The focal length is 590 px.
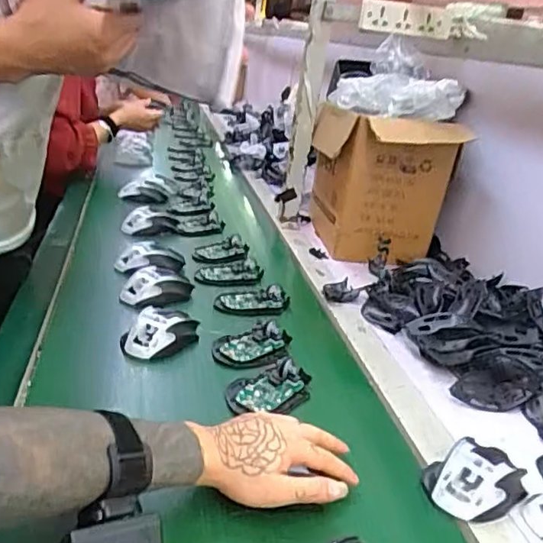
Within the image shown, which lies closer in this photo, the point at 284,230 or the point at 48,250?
the point at 48,250

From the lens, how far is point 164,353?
703mm

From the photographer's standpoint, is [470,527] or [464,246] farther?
[464,246]

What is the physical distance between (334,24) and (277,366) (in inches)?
29.65

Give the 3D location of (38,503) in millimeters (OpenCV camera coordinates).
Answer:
(-147, 146, 349)

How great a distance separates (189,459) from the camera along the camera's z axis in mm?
446

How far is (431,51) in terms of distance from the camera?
121.0cm

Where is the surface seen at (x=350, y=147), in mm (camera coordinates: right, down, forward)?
(140, -221, 1090)

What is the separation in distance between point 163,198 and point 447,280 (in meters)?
0.663

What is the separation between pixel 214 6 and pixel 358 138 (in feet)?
1.800

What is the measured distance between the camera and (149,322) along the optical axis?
722mm

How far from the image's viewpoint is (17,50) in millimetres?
483

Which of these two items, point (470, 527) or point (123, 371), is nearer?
point (470, 527)

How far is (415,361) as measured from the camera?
0.805 m

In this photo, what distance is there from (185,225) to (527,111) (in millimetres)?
616

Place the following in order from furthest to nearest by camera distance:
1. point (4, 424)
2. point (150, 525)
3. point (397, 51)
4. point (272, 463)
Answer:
1. point (397, 51)
2. point (272, 463)
3. point (150, 525)
4. point (4, 424)

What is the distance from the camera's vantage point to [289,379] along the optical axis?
27.01 inches

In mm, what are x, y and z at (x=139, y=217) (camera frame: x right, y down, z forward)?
(-254, -103, 1117)

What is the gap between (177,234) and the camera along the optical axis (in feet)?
3.698

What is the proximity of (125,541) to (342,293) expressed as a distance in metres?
0.624

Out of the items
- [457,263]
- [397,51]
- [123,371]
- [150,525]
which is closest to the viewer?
[150,525]

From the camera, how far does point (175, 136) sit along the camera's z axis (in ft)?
6.954

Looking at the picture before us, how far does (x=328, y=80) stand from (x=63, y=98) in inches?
22.19
